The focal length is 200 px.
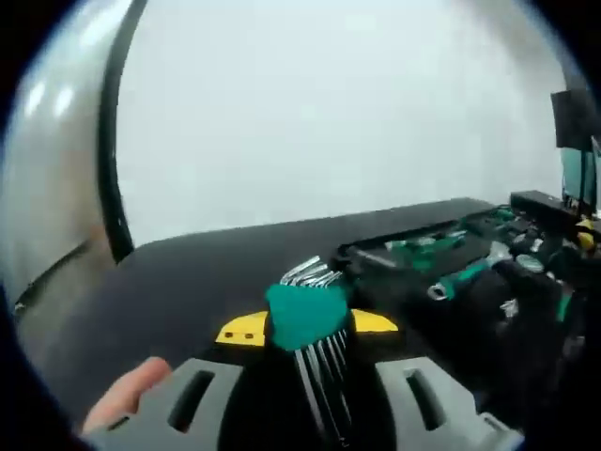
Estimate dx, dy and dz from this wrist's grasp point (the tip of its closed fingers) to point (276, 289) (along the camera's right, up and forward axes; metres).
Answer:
(-0.017, 0.004, 0.014)

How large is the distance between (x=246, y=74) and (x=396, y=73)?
0.43m

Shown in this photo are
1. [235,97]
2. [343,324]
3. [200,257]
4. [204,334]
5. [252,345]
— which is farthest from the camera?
[235,97]

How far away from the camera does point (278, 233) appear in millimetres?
420

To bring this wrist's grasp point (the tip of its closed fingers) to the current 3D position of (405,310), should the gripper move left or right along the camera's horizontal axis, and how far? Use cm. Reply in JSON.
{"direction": "right", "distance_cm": 8.4}

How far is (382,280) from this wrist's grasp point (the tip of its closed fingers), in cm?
9.8

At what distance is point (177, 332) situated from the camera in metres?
0.16

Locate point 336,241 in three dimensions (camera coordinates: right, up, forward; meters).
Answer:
(0.057, -0.029, 0.344)

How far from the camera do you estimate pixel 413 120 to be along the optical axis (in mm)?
482

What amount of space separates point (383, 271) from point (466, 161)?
762 mm

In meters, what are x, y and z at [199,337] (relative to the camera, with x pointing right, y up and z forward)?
(-0.103, -0.111, 0.153)

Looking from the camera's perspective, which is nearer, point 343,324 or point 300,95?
point 343,324

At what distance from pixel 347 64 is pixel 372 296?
21.35 inches

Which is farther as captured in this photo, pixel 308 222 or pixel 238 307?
pixel 308 222

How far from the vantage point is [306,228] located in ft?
1.42

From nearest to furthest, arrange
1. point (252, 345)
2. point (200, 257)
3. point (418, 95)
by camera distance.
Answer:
1. point (252, 345)
2. point (200, 257)
3. point (418, 95)

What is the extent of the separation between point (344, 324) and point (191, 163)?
459 millimetres

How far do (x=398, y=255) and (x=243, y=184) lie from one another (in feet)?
1.20

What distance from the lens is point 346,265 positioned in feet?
0.72

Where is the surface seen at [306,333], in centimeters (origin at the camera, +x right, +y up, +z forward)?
(0.1, -6.3, 10.4)

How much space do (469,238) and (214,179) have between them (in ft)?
1.73

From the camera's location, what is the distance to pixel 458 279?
0.15 meters

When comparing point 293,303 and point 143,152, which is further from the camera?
point 143,152

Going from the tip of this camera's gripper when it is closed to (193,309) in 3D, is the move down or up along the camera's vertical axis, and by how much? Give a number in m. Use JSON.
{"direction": "down", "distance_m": 0.050}

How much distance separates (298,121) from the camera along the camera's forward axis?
0.43 metres

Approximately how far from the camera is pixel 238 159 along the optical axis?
0.43 meters

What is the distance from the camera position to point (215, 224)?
0.46 meters
